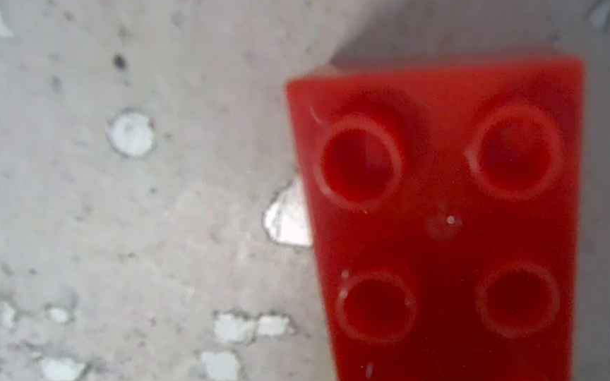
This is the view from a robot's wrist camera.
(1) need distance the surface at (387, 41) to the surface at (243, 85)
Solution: 2.2 cm
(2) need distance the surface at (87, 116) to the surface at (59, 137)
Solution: 0.6 cm
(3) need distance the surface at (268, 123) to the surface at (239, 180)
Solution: 1.0 cm
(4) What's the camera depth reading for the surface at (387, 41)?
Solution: 6.8 cm
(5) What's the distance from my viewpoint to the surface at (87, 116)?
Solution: 8.4 cm
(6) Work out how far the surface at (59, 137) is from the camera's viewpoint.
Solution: 8.7 cm
